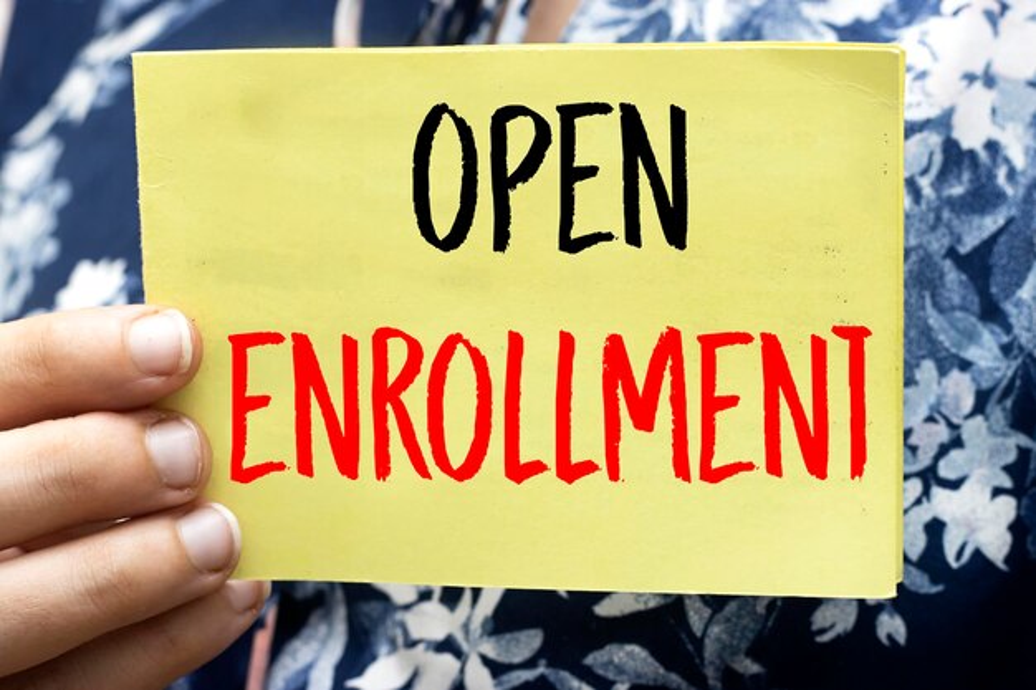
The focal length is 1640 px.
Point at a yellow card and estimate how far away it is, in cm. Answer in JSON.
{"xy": [538, 310], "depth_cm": 26.6}
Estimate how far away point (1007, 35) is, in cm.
29.7
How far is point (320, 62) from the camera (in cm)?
26.4
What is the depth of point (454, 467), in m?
0.271
